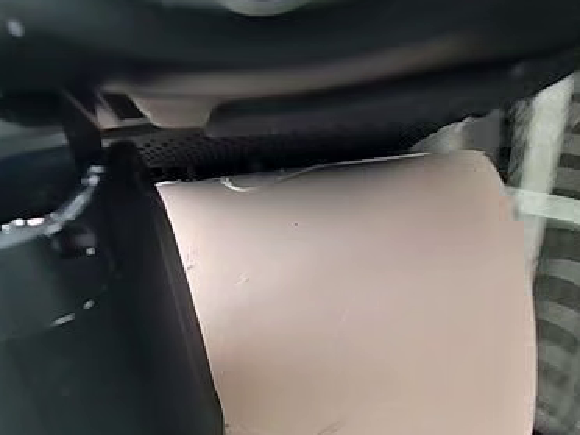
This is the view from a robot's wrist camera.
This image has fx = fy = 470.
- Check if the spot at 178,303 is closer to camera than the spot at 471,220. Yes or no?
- yes
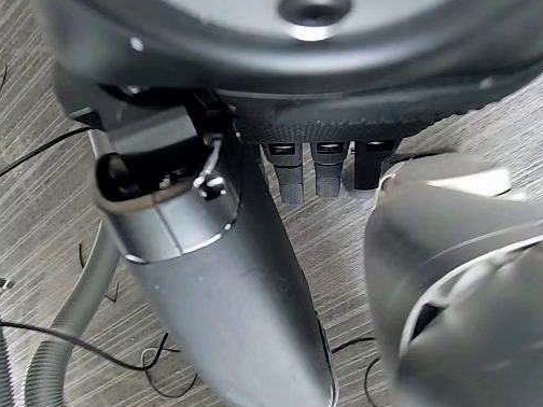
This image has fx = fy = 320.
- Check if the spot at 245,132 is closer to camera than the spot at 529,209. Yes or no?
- yes
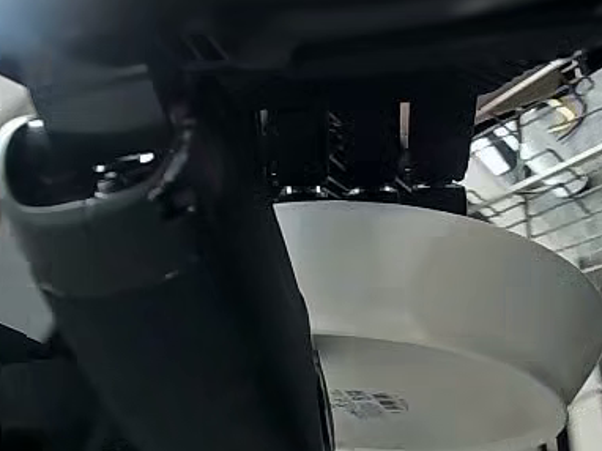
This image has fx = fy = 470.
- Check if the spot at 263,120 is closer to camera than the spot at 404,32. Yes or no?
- no
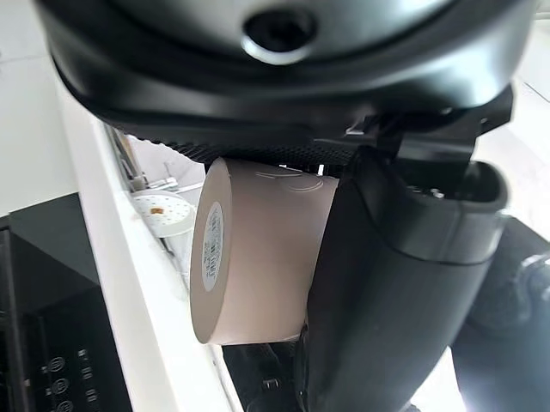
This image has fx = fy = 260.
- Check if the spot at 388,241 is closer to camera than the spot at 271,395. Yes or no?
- yes
